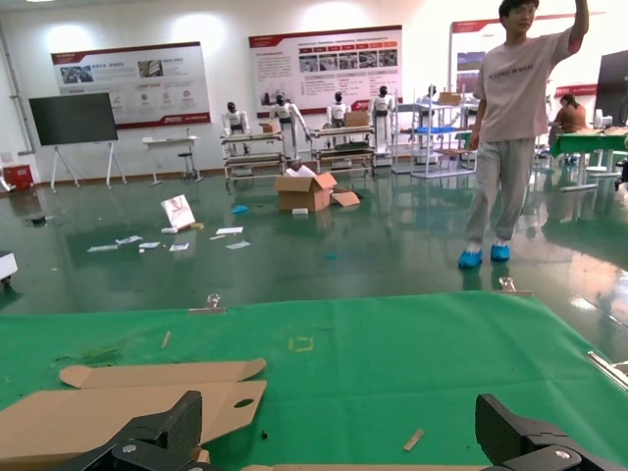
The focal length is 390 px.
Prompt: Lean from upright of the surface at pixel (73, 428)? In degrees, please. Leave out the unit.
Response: 75

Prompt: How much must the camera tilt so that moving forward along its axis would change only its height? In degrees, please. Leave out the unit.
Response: 74

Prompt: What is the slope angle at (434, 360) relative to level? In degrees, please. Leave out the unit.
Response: 0

